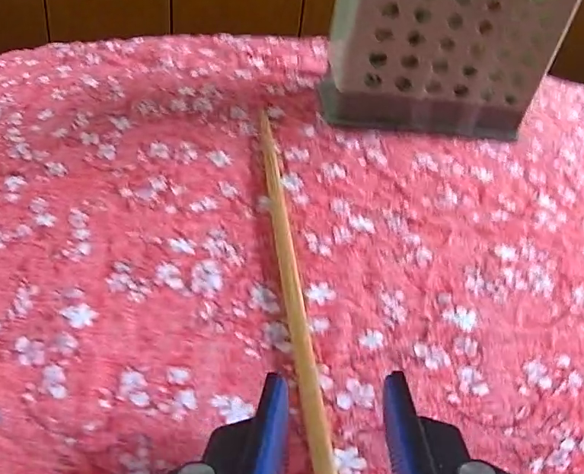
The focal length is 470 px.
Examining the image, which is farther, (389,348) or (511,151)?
(511,151)

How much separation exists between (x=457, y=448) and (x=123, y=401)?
0.104 m

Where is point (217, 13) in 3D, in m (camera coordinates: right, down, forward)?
(-0.222, -0.639, 1.219)

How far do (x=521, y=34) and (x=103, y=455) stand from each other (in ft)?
0.894

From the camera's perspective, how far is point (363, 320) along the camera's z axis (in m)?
0.168

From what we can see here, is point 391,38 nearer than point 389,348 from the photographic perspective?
No

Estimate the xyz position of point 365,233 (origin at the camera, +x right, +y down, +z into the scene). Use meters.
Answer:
(0.032, -0.002, 0.201)

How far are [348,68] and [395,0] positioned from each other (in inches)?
1.79

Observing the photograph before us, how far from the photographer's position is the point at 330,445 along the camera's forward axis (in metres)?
0.131

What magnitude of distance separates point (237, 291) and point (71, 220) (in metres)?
0.086

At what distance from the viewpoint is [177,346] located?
15.4cm

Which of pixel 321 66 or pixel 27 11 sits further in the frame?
pixel 27 11

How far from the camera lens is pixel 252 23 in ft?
4.132

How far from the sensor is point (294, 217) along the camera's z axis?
0.204 meters

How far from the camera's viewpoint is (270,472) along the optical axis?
3.30 inches

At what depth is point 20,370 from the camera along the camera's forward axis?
14.0 cm

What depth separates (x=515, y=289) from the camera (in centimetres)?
18.3
